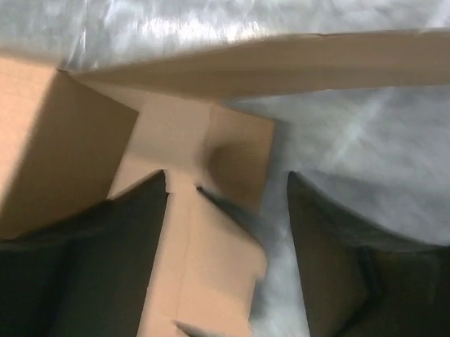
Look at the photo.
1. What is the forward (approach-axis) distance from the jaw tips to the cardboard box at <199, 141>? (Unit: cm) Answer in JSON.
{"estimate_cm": 2.7}
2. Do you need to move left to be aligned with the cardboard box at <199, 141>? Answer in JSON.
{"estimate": true}
